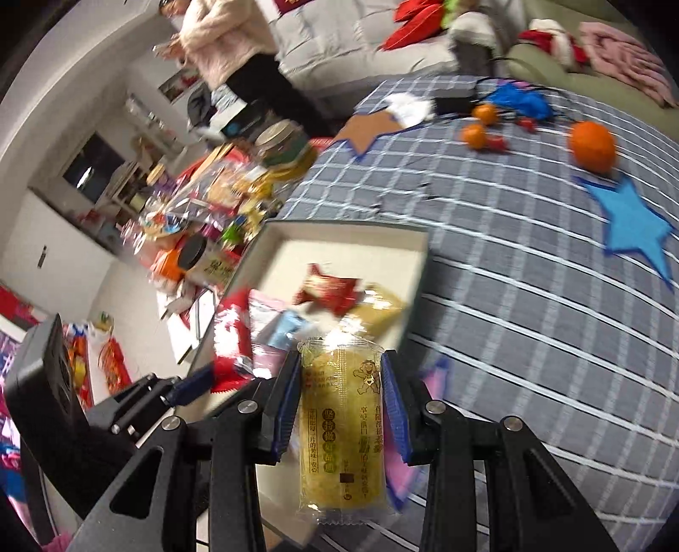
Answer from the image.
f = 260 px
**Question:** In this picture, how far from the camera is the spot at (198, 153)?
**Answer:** approximately 3099 millimetres

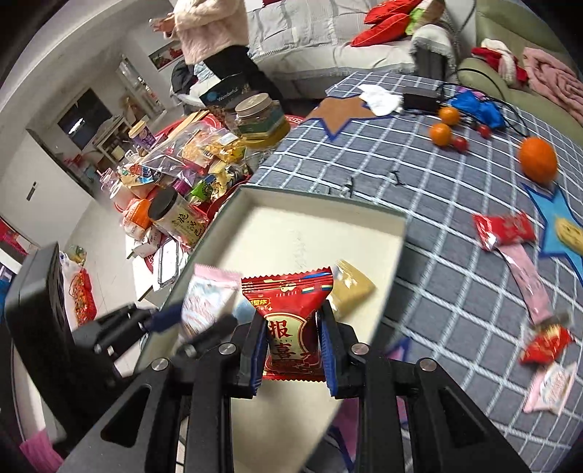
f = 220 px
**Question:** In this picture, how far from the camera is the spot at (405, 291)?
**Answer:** approximately 185 millimetres

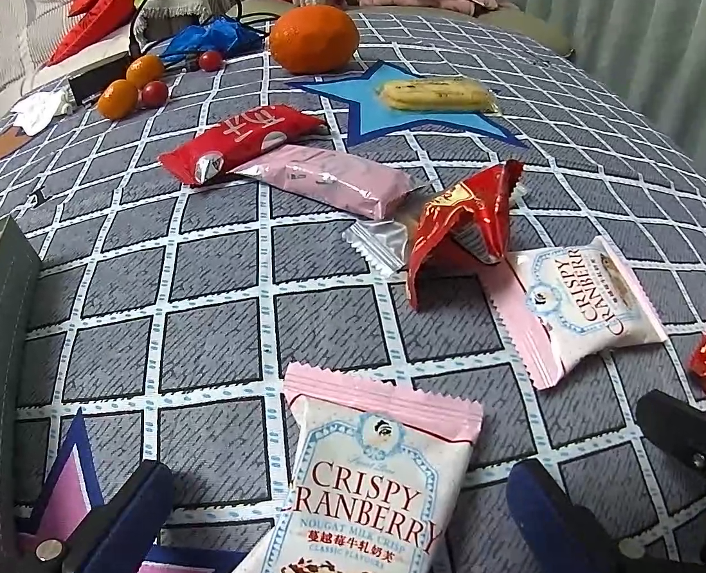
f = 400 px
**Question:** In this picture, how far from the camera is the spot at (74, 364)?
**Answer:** approximately 123 millimetres

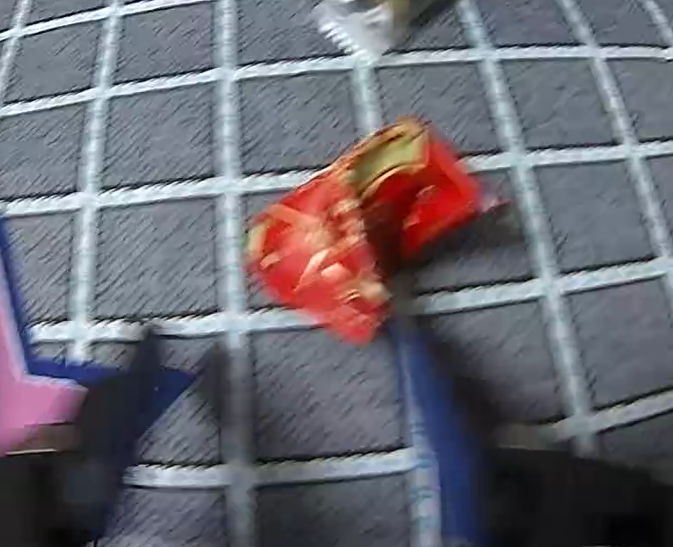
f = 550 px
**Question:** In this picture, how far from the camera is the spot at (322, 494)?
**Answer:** approximately 124 millimetres

